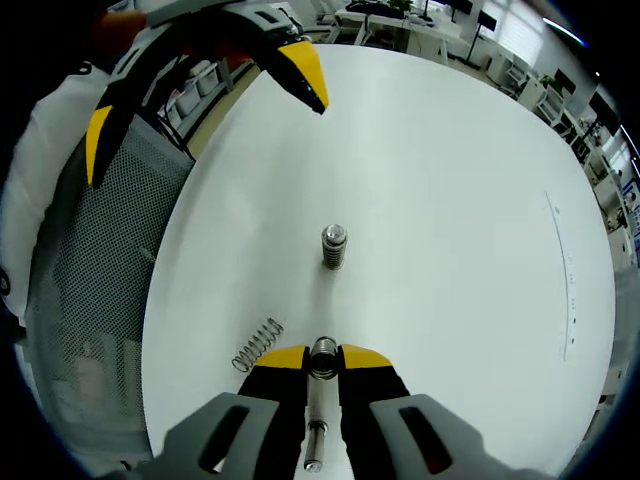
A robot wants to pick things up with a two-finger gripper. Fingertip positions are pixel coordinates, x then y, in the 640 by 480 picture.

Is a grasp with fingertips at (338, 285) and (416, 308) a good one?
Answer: No

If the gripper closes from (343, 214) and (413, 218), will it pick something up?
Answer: No

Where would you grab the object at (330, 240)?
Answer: [[293, 248], [372, 251]]

